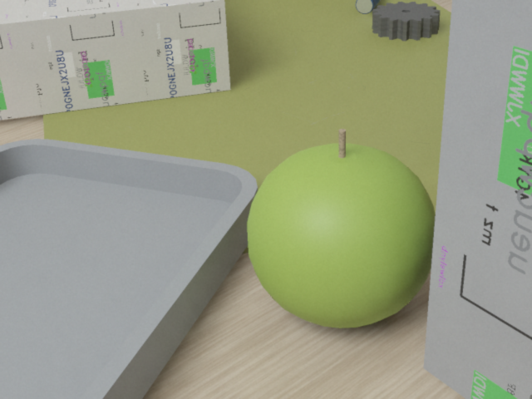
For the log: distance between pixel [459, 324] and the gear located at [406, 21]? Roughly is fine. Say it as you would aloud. thirty-five centimetres
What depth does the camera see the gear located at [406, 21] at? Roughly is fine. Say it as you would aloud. fifty-six centimetres
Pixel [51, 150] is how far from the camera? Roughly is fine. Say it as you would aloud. forty centimetres
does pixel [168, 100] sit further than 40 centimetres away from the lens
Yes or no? yes
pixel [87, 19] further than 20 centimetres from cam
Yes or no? yes
